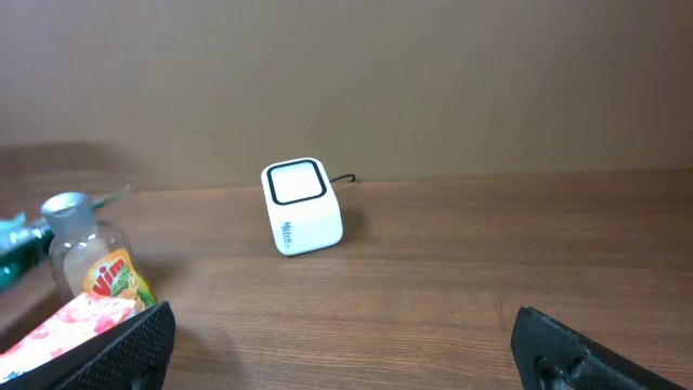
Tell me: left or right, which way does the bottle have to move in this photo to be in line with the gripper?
Right.

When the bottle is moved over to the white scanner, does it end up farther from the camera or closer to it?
Farther.

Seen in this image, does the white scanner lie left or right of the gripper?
Left.

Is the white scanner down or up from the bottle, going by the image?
Up.

